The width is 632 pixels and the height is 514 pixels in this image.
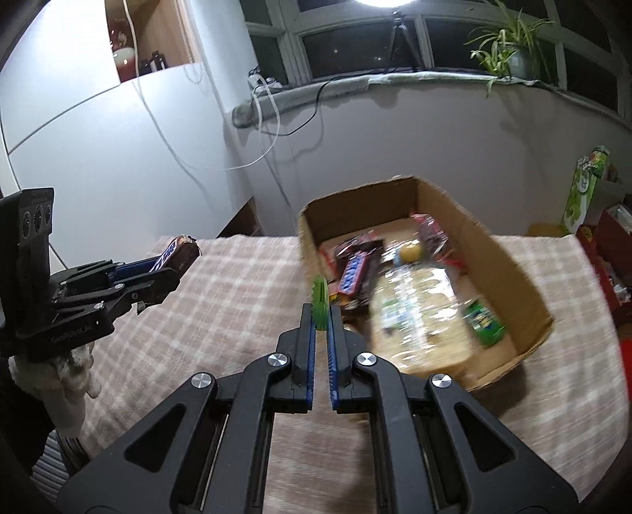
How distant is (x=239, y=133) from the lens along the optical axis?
685 mm

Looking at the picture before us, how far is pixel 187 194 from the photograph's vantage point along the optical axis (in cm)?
57.0

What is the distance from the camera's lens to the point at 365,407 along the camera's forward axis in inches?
2.59

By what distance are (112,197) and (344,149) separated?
59.5 centimetres

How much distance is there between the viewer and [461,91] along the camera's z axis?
0.420 metres

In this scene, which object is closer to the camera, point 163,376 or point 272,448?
point 272,448

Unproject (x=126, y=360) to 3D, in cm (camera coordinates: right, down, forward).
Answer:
(-27.2, 15.7, 24.0)

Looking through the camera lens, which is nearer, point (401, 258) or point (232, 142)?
point (401, 258)

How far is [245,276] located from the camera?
322 mm

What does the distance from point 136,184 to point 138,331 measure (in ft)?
1.090

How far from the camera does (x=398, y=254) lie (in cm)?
26.3

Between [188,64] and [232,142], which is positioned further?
[232,142]

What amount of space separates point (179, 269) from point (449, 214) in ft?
0.922

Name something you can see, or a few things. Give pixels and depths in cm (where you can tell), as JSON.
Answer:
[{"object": "green carton", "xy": [585, 190]}, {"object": "green packet", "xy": [484, 322], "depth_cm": 17.2}, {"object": "bagged bread loaf", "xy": [419, 312], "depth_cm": 17.6}, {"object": "open cardboard box", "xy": [510, 273], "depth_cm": 16.2}, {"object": "small green wrapper", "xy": [320, 303], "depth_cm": 11.7}, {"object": "potted plant", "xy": [510, 51]}]

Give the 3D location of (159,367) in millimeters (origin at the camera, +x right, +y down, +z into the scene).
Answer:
(-194, 145, 228)

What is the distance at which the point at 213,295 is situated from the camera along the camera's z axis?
30.7 cm

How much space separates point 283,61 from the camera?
102.0 centimetres

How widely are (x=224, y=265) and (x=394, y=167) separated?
0.511 metres
